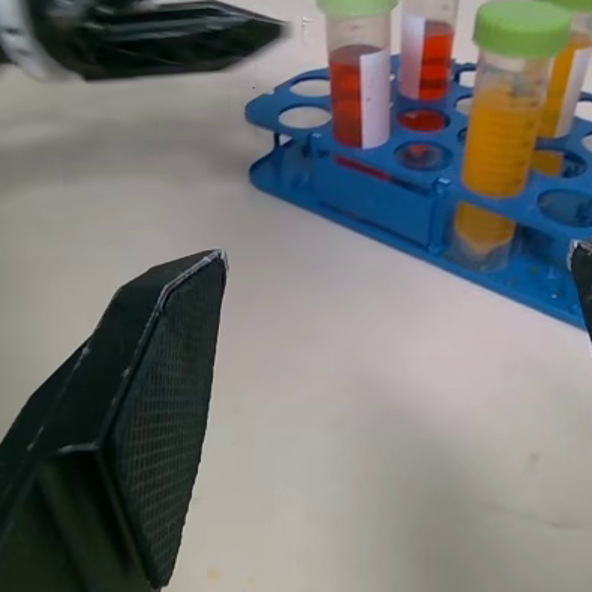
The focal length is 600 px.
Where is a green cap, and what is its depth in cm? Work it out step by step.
Position in the image: (516, 29)
Edges: (475, 29), (570, 29)
Span in pixels = 570 - 475 = 95 px
Real span ≈ 3.2 cm
Distance = focal length * real span / span in pixels = 600 * 3.2 / 95 = 20.2 cm
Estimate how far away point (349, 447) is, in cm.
20.3
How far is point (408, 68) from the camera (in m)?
0.317
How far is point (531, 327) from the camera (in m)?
0.251
